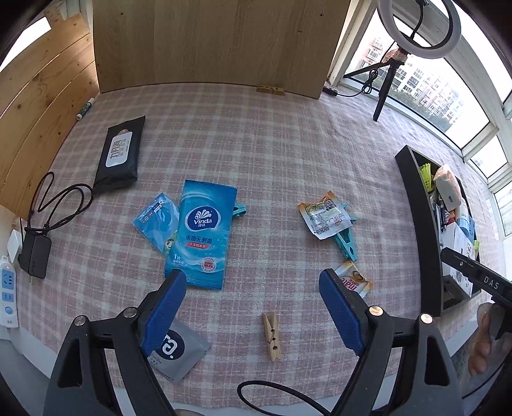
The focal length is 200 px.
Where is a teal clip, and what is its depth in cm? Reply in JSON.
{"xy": [347, 244], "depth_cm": 24.1}
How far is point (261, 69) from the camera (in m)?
0.329
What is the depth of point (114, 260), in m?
0.200
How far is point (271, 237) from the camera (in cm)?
24.3
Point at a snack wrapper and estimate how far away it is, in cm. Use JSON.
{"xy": [324, 217], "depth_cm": 24.8}
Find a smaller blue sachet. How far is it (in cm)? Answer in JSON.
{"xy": [156, 221], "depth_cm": 22.2}
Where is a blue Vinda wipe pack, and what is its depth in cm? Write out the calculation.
Position in the image: (202, 233)
Opposite edges: (177, 230), (228, 238)
Span in pixels = sqrt((228 - 177)^2 + (238 - 230)^2) = 52 px
Actual span: about 6.0 cm
Distance = focal length * actual span / span in pixels = 200 * 6.0 / 52 = 23.1 cm
